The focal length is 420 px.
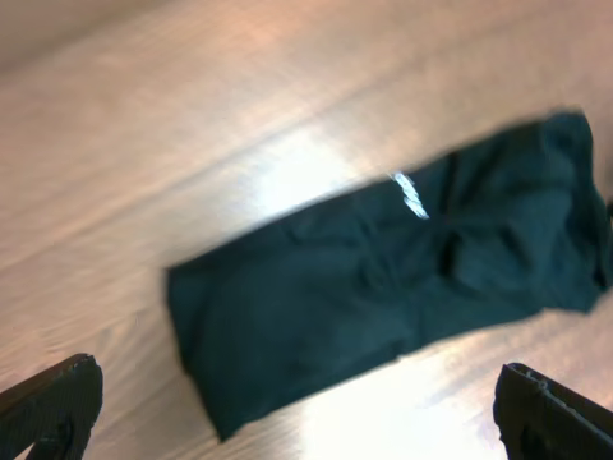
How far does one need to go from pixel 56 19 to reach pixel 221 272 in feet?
0.86

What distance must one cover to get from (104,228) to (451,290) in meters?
0.32

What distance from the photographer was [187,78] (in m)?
0.39

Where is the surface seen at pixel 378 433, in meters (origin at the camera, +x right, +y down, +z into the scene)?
(0.065, 0.185, 0.375)

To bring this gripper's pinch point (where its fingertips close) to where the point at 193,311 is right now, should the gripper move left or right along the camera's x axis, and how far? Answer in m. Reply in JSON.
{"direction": "left", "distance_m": 0.097}

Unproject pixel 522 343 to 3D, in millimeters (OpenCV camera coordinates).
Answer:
(207, 108, 397)

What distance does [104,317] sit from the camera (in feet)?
1.18

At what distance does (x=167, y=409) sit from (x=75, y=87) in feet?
0.99

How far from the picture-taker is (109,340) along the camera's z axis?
35.9 centimetres

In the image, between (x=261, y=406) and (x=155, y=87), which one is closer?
(x=261, y=406)

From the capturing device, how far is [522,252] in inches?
14.63

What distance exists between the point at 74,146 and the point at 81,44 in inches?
3.85

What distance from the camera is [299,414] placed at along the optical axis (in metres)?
0.37

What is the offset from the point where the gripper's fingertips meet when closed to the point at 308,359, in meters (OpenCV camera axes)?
(0.004, 0.081, 0.272)

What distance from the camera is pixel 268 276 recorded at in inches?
14.48

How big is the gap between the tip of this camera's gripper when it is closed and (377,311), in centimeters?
28.7

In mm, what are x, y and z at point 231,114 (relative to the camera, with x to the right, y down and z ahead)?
(-71, -109, 390)

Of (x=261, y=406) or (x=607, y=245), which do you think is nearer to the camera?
(x=261, y=406)

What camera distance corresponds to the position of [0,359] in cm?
34.8

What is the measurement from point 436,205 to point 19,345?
39.2 centimetres

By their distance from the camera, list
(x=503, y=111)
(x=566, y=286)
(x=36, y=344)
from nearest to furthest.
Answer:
(x=36, y=344) < (x=566, y=286) < (x=503, y=111)

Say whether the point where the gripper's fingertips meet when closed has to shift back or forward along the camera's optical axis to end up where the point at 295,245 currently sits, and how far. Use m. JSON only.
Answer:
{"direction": "forward", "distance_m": 0.279}

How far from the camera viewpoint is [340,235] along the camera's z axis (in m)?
0.38

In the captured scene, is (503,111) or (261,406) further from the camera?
(503,111)

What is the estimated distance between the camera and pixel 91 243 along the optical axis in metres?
0.37

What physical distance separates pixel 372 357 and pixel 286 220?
5.75 inches

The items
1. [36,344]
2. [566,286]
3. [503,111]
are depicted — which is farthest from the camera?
[503,111]
